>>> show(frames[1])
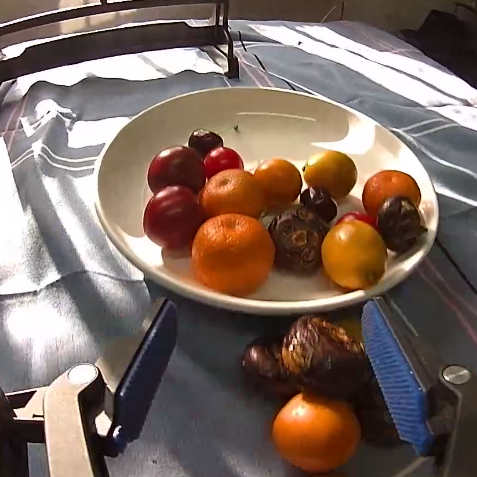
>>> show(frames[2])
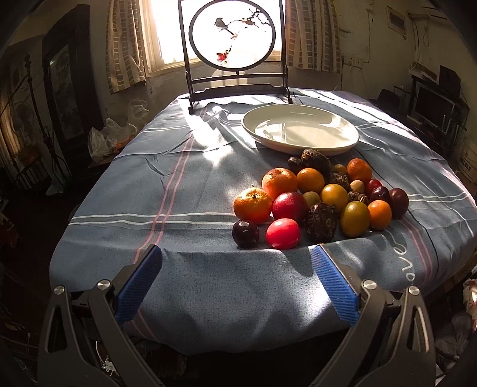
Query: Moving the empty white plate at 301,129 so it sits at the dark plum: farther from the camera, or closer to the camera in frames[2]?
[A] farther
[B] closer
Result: B
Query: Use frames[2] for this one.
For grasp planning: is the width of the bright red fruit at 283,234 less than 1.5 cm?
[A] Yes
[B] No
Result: B
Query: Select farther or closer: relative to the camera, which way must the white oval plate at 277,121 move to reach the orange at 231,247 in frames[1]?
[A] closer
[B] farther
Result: A
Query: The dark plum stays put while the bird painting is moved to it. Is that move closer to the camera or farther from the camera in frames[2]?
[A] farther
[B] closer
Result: B
